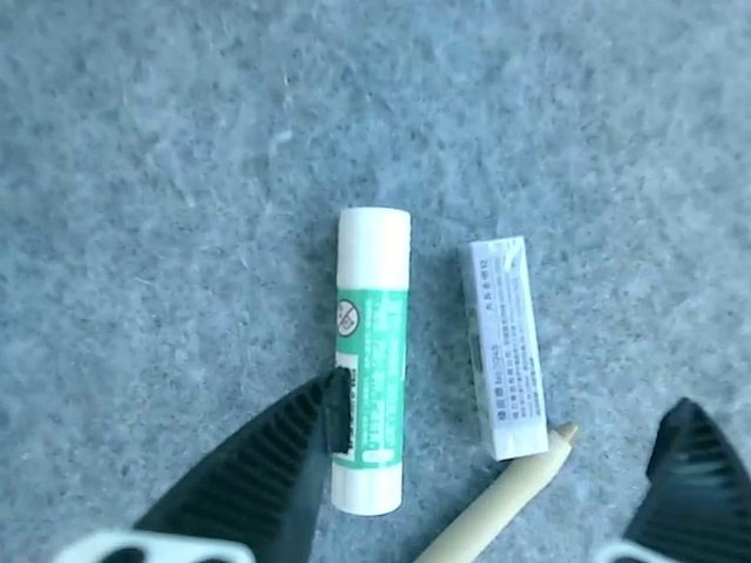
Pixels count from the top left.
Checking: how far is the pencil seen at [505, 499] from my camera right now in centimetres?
around 15.1cm

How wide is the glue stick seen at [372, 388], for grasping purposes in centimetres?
around 1.9cm

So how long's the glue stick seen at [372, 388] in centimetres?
around 8.1cm

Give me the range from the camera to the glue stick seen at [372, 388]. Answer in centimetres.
around 13.9cm

